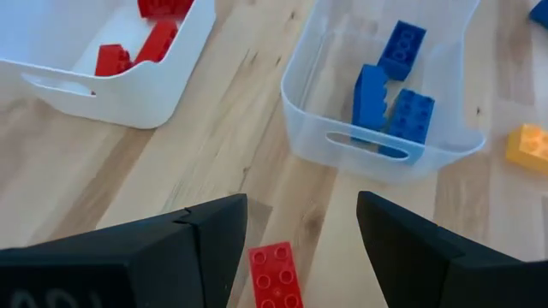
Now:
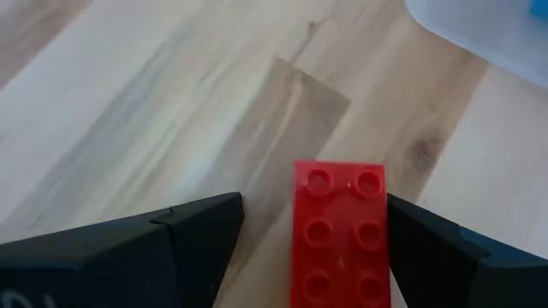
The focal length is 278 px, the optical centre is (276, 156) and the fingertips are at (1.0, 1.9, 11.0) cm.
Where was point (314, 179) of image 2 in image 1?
[257, 257]
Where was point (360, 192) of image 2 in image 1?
[278, 258]
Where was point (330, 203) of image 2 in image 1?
[266, 266]
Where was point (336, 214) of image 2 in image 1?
[269, 270]
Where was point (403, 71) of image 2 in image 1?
[296, 184]
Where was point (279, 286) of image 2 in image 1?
out of view
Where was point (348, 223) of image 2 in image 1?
[276, 273]
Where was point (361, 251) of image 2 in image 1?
[284, 284]
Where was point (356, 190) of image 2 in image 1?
[276, 257]
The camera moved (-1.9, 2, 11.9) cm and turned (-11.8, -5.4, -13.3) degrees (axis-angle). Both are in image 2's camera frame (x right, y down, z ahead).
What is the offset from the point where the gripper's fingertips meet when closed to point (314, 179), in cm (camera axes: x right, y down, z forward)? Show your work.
Match in image 1: (257, 257)
Lens distortion: small
With the camera's turn undone = (257, 257) rotated by (11.8, 5.4, 13.3) degrees = (268, 192)
Shift in x = 268 - 314 = -46 px
Pixels from centre = 268 - 276 = -8 px
Depth = (focal length * move right - pixels from centre * move ahead) / shift = (278 * (-1.9) - (-8) * 11.9) / (-46) = (-528.2 - (-95.2)) / (-46) = -433 / (-46) = 9.4 cm
Right of the camera = (x - centre x) * depth / focal length = (314 - 276) * 9.4 / 278 = 1.3 cm
Down from the camera = (y - centre y) * depth / focal length = (179 - 156) * 9.4 / 278 = 0.8 cm
Offset = (right, down, depth) - fingertips = (1.3, 0.8, 9.4) - (1.0, 1.9, 11.0) = (0.3, -1.1, -1.6) cm
If I closed now, would that point be between the fingertips? maybe
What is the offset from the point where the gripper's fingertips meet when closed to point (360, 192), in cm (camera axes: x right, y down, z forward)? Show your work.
Match in image 1: (278, 258)
Lens distortion: small
With the camera's turn undone = (278, 258) rotated by (11.8, 5.4, 13.3) degrees = (287, 198)
Shift in x = 287 - 360 = -73 px
Pixels from centre = 287 - 276 = 11 px
Depth = (focal length * move right - pixels from centre * move ahead) / shift = (278 * (-1.9) - 11 * 11.9) / (-73) = (-528.2 - 130.9) / (-73) = -659.1 / (-73) = 9.0 cm
Right of the camera = (x - centre x) * depth / focal length = (360 - 276) * 9.0 / 278 = 2.7 cm
Down from the camera = (y - centre y) * depth / focal length = (192 - 156) * 9.0 / 278 = 1.2 cm
Offset = (right, down, depth) - fingertips = (2.7, 1.2, 9.0) - (1.0, 1.9, 11.0) = (1.7, -0.7, -2.0) cm
If I closed now, would that point be between the fingertips? maybe
